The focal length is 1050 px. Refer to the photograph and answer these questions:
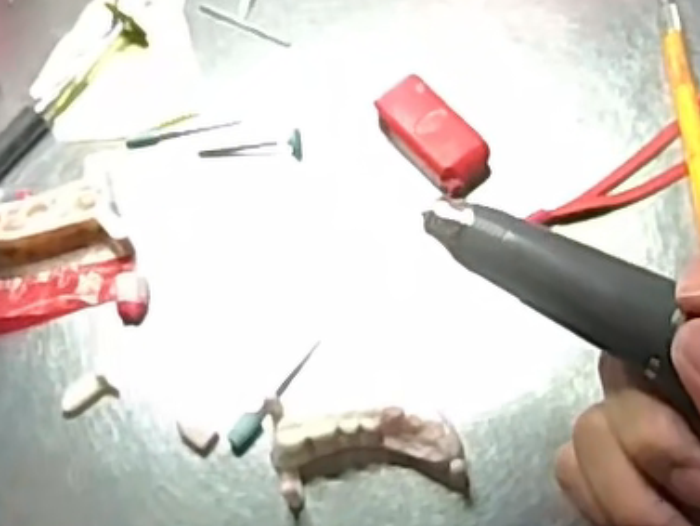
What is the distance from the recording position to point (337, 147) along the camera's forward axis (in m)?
0.40

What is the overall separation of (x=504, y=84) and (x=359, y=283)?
97 mm

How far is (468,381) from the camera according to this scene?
0.36 metres

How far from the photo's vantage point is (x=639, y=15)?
40.5cm

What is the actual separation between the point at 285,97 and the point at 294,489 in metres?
0.16

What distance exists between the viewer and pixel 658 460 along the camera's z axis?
0.27m

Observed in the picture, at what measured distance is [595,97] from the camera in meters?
0.39

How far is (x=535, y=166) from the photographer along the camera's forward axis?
38.3 cm

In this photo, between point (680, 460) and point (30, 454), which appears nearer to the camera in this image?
point (680, 460)

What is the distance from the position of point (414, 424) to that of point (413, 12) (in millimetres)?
176

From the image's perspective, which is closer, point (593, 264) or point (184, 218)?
point (593, 264)

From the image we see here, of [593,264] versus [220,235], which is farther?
[220,235]

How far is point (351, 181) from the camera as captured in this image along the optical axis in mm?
394

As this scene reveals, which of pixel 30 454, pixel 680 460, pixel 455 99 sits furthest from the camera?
pixel 455 99

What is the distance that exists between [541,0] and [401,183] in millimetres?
98

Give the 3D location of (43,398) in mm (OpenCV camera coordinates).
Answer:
(-105, 47, 369)

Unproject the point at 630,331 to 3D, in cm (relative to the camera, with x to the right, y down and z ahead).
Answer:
(7.4, 1.8, 27.2)

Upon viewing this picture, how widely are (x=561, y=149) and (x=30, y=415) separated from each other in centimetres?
21.1

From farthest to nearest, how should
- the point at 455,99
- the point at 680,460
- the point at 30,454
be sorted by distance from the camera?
1. the point at 455,99
2. the point at 30,454
3. the point at 680,460

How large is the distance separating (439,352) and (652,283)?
0.11m

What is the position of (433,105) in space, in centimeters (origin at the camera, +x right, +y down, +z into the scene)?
(3.0, -5.7, 38.0)

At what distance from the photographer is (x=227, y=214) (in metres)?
0.39

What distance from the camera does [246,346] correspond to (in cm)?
37.0
